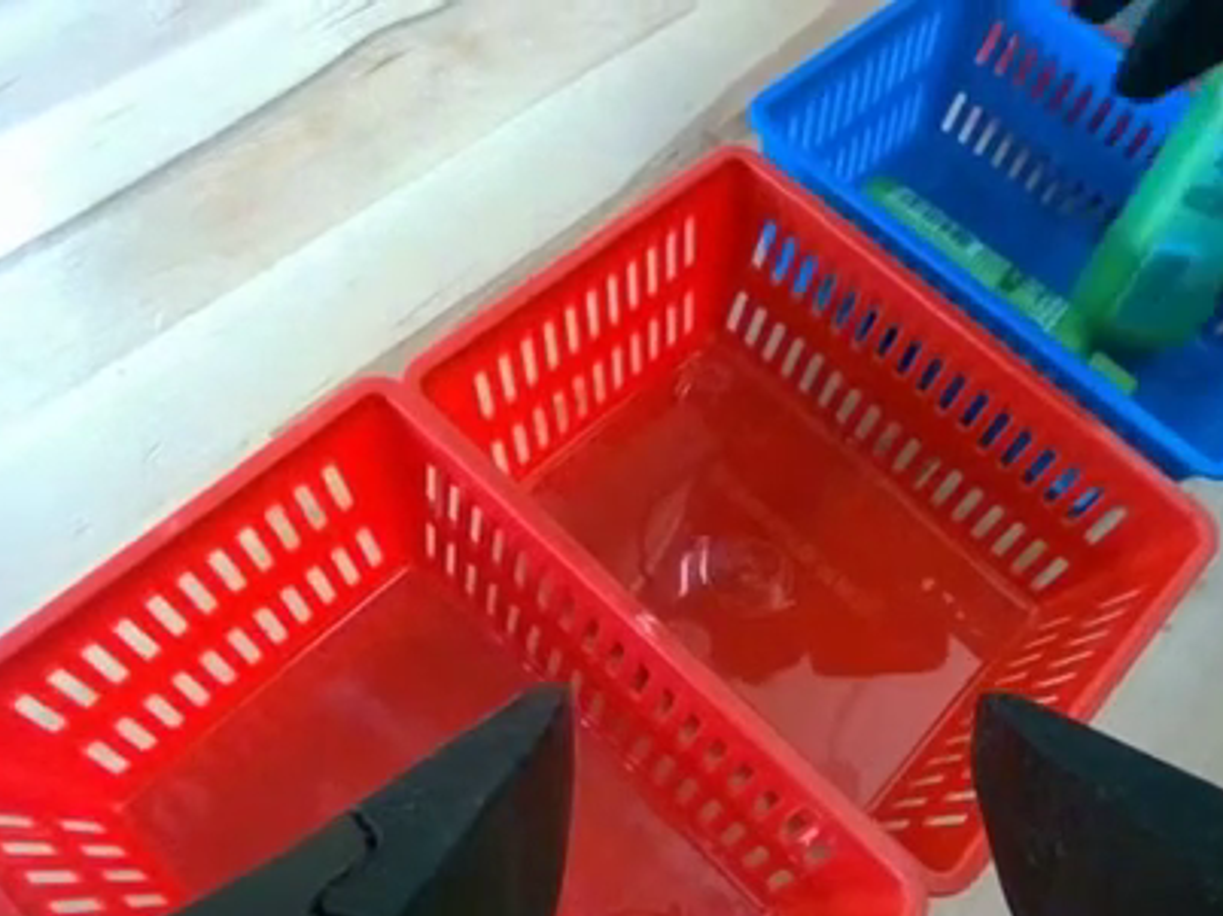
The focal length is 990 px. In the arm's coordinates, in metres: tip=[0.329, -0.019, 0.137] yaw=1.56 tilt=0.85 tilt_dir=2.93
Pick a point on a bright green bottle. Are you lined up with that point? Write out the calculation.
Bright green bottle: at (1215, 184)
Going straight down, the gripper lands at: (605, 897)
Gap right in the picture ≈ 0.130 m
Gap up in the picture ≈ 0.158 m
Picture right, in the arm's axes = (cos(yaw), sin(yaw)) = (cos(1.56), sin(1.56)) = (0.011, 1.000)
Picture up, in the arm's axes = (-sin(yaw), cos(yaw)) = (-1.000, 0.011)
Move = gap right · picture right + gap up · picture up = 0.130 · (0.011, 1.000) + 0.158 · (-1.000, 0.011) = (-0.157, 0.132) m
Goal = tip + move = (0.329, -0.019) + (-0.157, 0.132) = (0.172, 0.113) m
Distance to move = √((-0.157)² + 0.132²) = 0.205 m
Lined up (within 0.02 m)? 0.205 ≥ 0.02, so no
